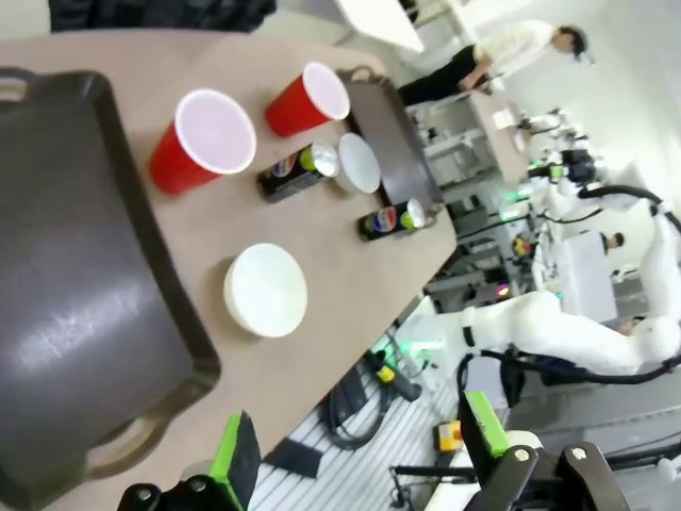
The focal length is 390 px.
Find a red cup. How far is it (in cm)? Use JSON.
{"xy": [315, 100], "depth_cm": 51.4}
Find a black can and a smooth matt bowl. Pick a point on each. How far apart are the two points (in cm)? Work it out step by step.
Black can: at (313, 164), depth ≈ 46.6 cm
Smooth matt bowl: at (266, 286), depth ≈ 45.2 cm
Gap across the image ≈ 15.9 cm
Depth gap = 46.6 − 45.2 = 1.4 cm
Distance = √(gap across the image² + depth gap²) = √(15.9² + 1.4²) = 16.0 cm
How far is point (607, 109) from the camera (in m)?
2.852
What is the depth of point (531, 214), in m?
2.442
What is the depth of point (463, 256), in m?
3.133
